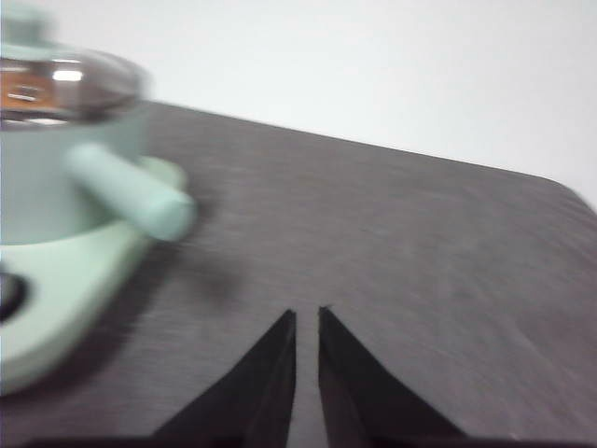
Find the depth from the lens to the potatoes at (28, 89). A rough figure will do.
It's 259 mm away.
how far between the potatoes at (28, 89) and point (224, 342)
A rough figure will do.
208 mm
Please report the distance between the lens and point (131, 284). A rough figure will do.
Somewhere near 341 mm.
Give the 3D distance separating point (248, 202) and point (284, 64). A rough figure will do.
My estimate is 294 mm.
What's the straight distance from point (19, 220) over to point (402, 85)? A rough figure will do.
Approximately 563 mm.
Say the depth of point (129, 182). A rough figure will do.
Maybe 242 mm.
